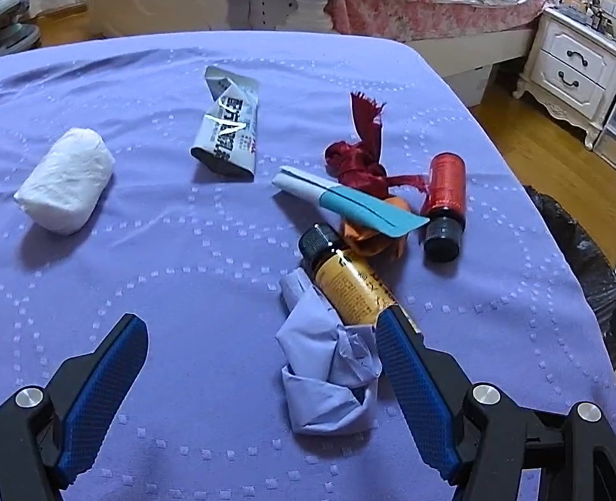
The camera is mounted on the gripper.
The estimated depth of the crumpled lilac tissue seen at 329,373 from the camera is 13.8 centimeters.
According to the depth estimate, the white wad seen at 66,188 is 16.7 centimeters from the camera.
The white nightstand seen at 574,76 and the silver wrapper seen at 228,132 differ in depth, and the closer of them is the silver wrapper.
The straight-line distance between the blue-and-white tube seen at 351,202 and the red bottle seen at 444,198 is 6.1 centimeters.
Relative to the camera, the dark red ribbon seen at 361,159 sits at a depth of 21.4 centimeters.
